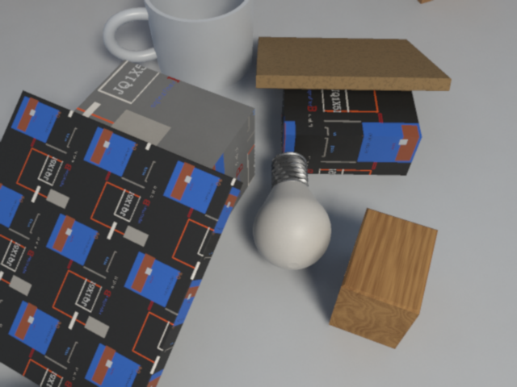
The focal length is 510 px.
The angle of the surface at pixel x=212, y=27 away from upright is 0 deg.
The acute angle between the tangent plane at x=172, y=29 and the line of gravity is 0 deg.
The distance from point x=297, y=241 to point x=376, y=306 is 0.06 metres.
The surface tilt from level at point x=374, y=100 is 0 deg.
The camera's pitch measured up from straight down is 35 deg.
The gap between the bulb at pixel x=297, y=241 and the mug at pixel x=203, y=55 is 0.11 metres.
